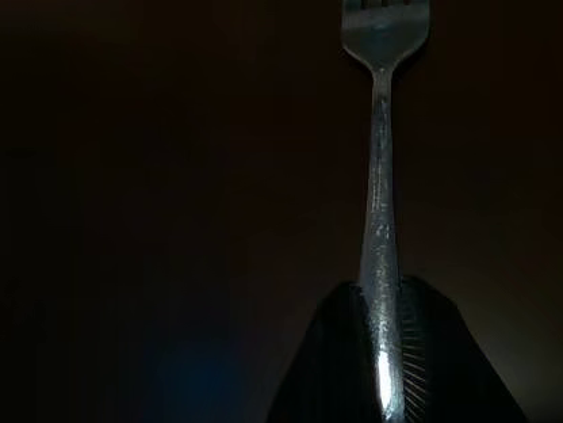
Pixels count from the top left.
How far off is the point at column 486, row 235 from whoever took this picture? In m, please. Estimated at 0.108m.
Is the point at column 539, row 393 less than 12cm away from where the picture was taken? Yes.
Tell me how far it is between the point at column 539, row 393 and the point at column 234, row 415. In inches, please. Just about 2.3in.
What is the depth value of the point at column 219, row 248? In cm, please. It's roughly 12.0cm from the lens.
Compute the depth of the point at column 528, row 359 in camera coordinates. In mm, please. Somewhere near 100mm.
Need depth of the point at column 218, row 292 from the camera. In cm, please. Maybe 11.6cm.
